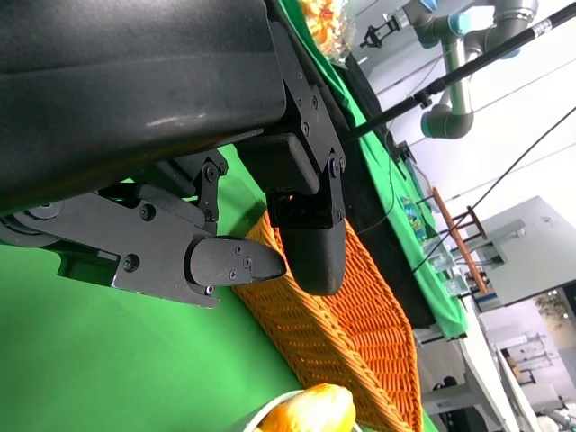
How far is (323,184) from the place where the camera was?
13.1 cm

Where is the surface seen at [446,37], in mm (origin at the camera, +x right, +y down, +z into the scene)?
(505, -595, 1160)

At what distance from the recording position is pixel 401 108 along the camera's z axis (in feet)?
2.505

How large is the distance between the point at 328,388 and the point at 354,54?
1399 mm

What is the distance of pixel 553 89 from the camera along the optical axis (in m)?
1.618

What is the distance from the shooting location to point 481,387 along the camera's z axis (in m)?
1.154

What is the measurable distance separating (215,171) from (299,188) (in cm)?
3.5

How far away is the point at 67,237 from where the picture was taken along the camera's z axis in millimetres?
73

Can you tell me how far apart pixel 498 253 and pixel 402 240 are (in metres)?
0.673

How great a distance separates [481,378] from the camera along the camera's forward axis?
1161 mm

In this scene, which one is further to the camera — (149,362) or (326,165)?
(149,362)

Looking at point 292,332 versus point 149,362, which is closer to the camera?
point 149,362

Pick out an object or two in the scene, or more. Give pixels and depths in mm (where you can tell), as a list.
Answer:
- bread (310, 413): 193 mm
- basket (346, 328)

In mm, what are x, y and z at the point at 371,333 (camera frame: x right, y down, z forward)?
(106, 162, 489)

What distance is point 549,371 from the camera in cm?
370.8

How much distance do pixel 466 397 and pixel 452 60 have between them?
1145mm

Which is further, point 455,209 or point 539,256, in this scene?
point 455,209

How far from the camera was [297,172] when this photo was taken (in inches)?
4.77
